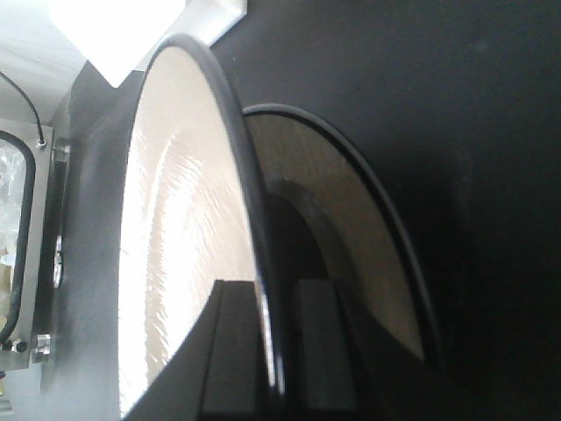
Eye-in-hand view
From the camera's viewpoint, the closer of the spot at column 431, row 87 and the spot at column 131, row 191 is the spot at column 431, row 87.
The spot at column 369, row 149 sits deeper in the scene than the spot at column 448, row 117, by 35 mm.
In camera coordinates, the spot at column 310, row 39 has a depth of 280 mm.
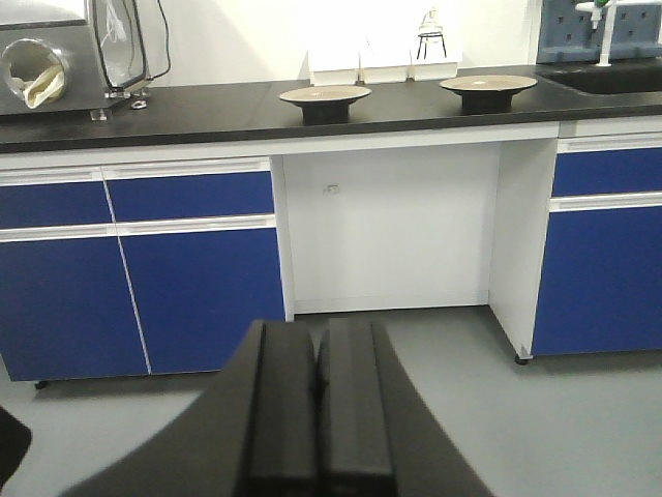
From the camera's viewpoint, the closer of the spot at column 169, row 221 and the spot at column 327, row 403 is the spot at column 327, row 403.
In camera coordinates, the spot at column 148, row 348 has a depth of 1388 mm.
